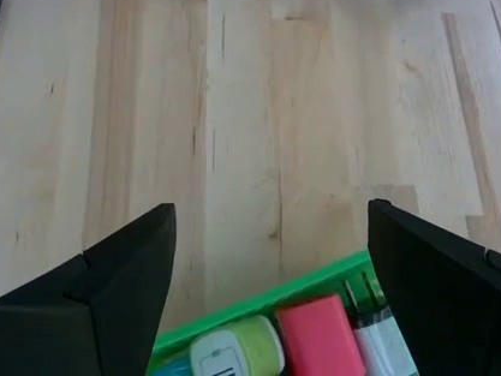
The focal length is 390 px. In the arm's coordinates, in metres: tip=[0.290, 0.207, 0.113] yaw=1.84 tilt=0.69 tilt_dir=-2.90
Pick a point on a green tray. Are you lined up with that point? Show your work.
Green tray: at (257, 303)
Where the gripper would land if it went straight down: (256, 258)
Gap right in the image ~ -0.003 m
Gap up in the image ~ -0.024 m
Image right, in the arm's axes = (cos(yaw), sin(yaw)) = (cos(1.84), sin(1.84)) = (-0.266, 0.964)
Image up, in the arm's axes = (-sin(yaw), cos(yaw)) = (-0.964, -0.266)
Move = gap right * image right + gap up * image up = -0.003 * (-0.266, 0.964) + (-0.024) * (-0.964, -0.266) = (0.024, 0.003) m
New position = tip + move = (0.290, 0.207) + (0.024, 0.003) = (0.314, 0.210) m
Length of the move = sqrt(0.024**2 + 0.003**2) = 0.024 m
Lined up (within 0.02 m)? 0.024 >= 0.02, so no
